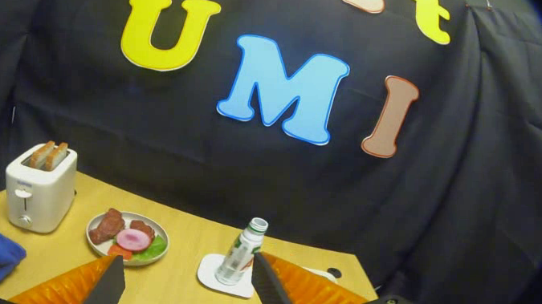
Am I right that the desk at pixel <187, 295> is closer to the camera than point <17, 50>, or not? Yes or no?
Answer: Yes
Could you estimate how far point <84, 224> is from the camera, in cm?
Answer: 51.7 centimeters
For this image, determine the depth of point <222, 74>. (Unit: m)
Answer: 0.702 meters
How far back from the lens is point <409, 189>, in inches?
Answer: 32.1 inches
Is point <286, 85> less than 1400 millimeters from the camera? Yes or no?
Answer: Yes
